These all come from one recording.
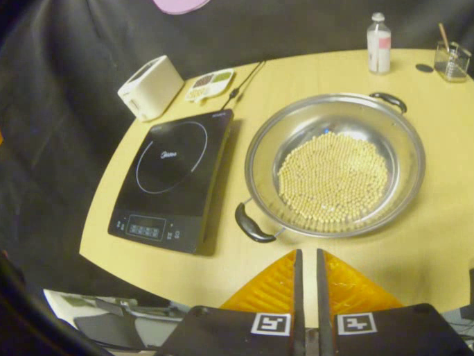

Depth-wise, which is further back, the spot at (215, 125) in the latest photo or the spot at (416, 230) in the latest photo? That's the spot at (215, 125) in the latest photo.
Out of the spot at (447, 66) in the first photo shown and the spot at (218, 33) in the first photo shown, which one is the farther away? The spot at (218, 33) in the first photo shown is further away.
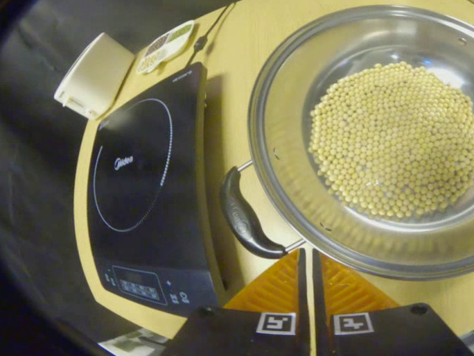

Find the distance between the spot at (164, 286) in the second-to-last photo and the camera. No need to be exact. Somewhere near 0.41 meters.
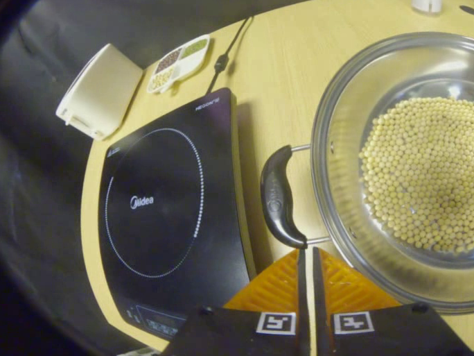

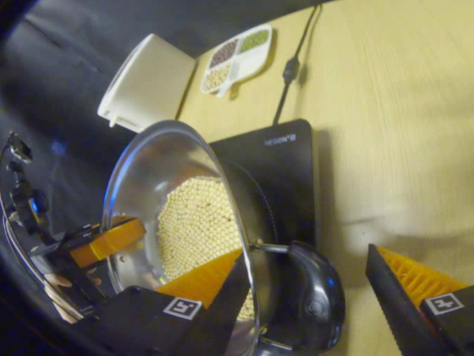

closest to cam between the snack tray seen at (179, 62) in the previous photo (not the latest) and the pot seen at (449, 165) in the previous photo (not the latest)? Closer: the pot
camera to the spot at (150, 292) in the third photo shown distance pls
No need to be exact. Its depth is about 0.24 meters.
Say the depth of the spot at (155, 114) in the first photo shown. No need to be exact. I'd say 0.75 meters.
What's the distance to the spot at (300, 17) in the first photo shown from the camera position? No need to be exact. Roughly 0.50 meters from the viewpoint.
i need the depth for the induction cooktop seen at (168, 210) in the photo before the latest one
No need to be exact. It's roughly 0.25 meters from the lens.
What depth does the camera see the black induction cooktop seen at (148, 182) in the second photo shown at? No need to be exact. The camera is 0.27 meters from the black induction cooktop seen at (148, 182) in the second photo shown.
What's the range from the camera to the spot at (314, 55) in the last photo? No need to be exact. The spot at (314, 55) in the last photo sits about 0.19 meters away.
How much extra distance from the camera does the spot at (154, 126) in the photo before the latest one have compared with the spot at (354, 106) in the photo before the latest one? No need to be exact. The spot at (154, 126) in the photo before the latest one is farther by 0.14 meters.
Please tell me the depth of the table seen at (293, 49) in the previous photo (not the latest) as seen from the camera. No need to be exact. Maybe 0.31 meters.
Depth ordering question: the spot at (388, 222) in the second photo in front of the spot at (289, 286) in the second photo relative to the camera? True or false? False.
